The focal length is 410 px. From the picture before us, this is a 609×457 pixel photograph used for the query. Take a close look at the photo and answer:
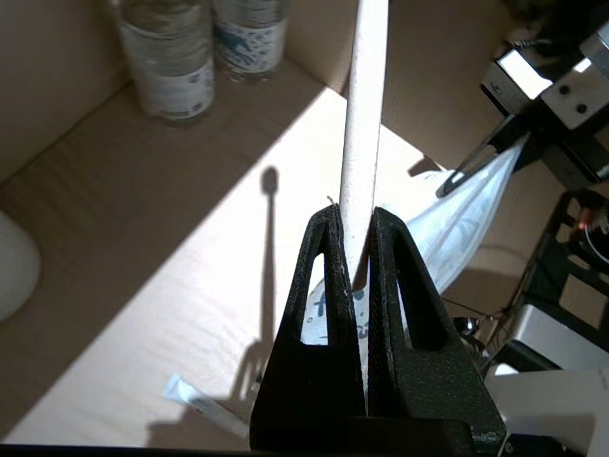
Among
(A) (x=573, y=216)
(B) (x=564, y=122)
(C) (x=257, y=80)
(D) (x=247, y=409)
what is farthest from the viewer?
(A) (x=573, y=216)

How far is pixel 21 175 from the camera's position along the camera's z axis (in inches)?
14.49

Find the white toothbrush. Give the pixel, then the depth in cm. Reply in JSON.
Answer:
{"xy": [363, 108], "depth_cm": 11.5}

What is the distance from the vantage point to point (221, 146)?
1.350 feet

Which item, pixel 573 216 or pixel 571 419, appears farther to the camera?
pixel 573 216

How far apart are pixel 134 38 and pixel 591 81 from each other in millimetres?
308

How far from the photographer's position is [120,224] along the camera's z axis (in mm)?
367

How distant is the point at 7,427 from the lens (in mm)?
298

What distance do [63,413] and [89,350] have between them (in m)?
0.05

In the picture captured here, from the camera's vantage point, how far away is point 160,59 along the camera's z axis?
320mm

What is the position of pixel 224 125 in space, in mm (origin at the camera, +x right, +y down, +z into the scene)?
(-80, -103, 421)

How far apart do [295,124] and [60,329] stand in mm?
283

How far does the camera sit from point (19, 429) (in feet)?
0.98

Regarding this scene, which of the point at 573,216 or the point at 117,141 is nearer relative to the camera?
the point at 117,141

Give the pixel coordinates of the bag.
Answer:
[464,223]

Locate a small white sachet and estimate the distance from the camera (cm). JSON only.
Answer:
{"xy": [191, 397], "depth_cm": 32.4}

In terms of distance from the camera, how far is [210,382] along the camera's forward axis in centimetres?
33.1

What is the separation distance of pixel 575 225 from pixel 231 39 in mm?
512

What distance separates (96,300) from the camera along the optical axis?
1.115 feet

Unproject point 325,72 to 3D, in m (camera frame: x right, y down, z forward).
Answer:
(0.023, -0.168, 0.446)
